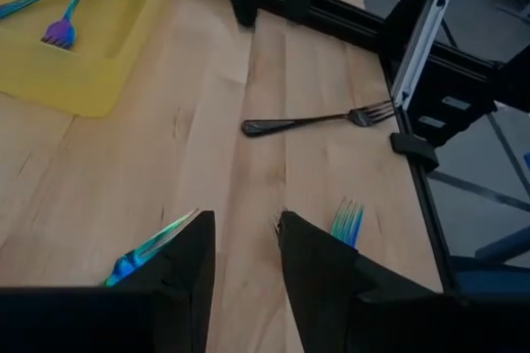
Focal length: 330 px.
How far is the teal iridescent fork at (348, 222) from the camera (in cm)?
27.1
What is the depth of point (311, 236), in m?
0.09
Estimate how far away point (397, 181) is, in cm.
33.8
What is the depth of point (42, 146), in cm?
24.1
